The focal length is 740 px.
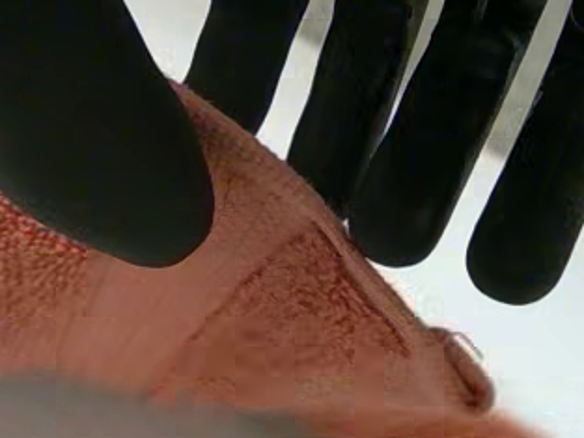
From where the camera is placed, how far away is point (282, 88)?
0.641 meters

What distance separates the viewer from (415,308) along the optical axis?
454 millimetres

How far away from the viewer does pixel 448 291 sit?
18.66 inches

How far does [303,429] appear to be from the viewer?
1.120 feet

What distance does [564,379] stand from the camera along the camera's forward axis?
1.437 feet

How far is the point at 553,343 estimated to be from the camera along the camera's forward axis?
461mm

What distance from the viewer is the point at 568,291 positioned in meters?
0.515

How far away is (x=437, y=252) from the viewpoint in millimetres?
504

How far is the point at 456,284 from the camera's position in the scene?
483mm

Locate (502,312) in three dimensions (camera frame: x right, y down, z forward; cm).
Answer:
(13.7, 6.1, 47.5)
